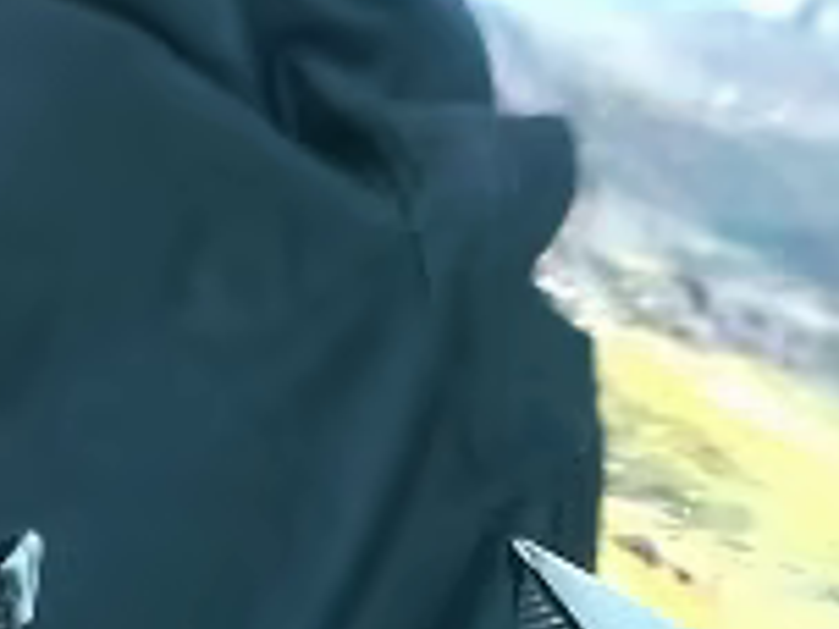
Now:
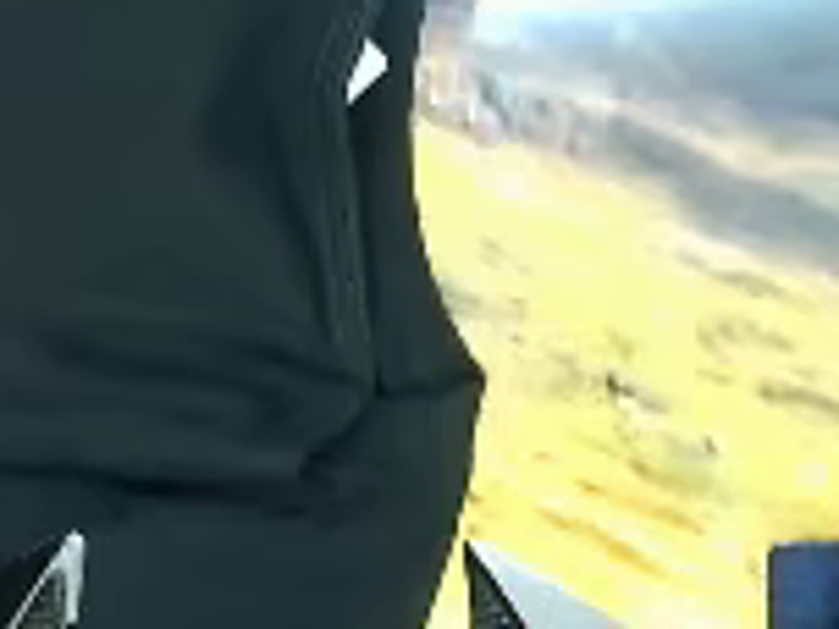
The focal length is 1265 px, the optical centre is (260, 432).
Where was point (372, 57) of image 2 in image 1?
moved
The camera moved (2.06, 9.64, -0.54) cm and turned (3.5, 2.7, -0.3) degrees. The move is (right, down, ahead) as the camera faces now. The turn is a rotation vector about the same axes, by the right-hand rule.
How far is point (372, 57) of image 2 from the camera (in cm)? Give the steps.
In image 1: it moved, so can't triangulate
Depth ≈ 36.5 cm
